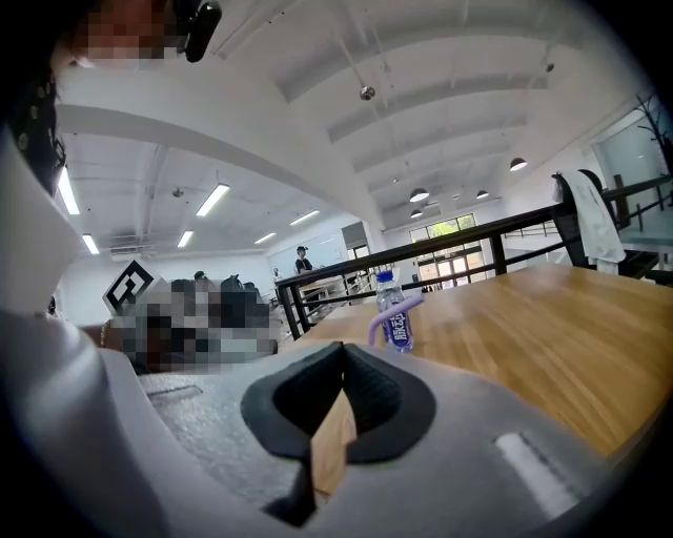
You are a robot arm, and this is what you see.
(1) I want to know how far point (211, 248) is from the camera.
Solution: 526.6 centimeters.
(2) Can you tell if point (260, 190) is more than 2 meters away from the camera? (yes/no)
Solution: Yes.
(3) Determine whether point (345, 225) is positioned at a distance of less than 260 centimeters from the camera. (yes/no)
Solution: No.
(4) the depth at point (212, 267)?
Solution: 528.9 centimeters.
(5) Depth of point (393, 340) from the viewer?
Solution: 35.7 centimeters.
